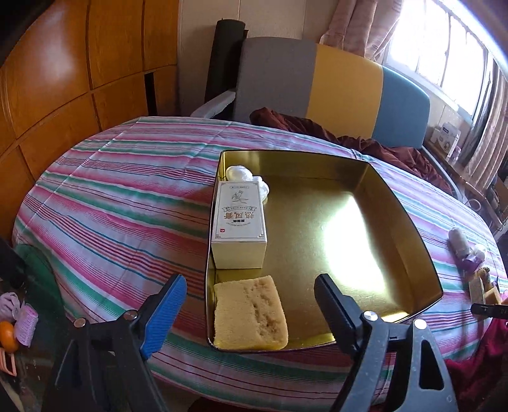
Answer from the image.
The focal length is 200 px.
Question: Where would you grab the maroon cloth at (408, 159), its right or left side, to pull it in toward the middle of the image?
Answer: left

Question: To hold on to the maroon cloth at (408, 159) for as long as possible while panning, which way should the camera go, left or right?
Answer: right

